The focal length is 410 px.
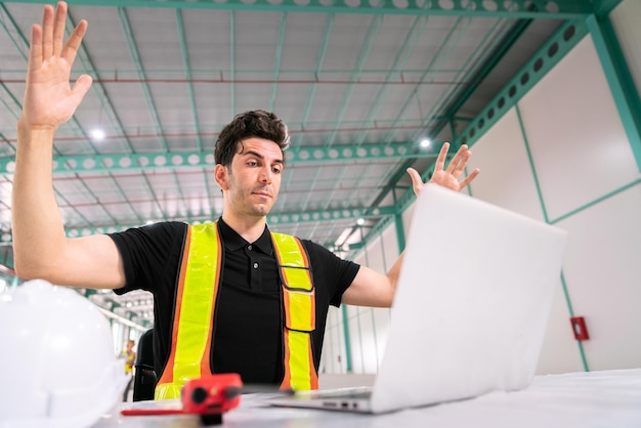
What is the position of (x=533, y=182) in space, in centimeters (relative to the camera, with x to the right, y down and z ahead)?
(351, -51, 673)

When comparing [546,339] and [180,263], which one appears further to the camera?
[546,339]

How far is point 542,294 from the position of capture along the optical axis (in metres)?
0.94

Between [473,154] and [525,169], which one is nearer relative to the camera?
[525,169]

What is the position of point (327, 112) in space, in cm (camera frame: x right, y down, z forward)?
(14, -210, 845)

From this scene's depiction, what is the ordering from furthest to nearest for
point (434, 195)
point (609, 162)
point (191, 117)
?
point (191, 117) → point (609, 162) → point (434, 195)

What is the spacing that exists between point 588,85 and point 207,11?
5.46 metres

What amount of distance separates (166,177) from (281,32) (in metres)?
5.33

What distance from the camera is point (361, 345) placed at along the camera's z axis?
15258 mm

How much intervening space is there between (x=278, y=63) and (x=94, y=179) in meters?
5.84

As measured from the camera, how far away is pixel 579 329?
5.80m

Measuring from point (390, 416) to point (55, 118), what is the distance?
3.84 ft

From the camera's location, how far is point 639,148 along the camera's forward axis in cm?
486

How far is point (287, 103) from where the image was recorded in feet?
26.5

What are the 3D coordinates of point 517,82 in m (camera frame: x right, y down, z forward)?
(3.43, -2.29, 7.13)

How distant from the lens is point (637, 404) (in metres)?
0.69

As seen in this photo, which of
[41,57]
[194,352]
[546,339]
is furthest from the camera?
[546,339]

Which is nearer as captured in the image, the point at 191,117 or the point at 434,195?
the point at 434,195

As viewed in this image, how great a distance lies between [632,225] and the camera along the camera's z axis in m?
5.06

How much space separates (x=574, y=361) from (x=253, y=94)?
6844 millimetres

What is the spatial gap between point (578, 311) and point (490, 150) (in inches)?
131

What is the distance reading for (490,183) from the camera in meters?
7.86

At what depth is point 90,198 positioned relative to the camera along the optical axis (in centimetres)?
1091
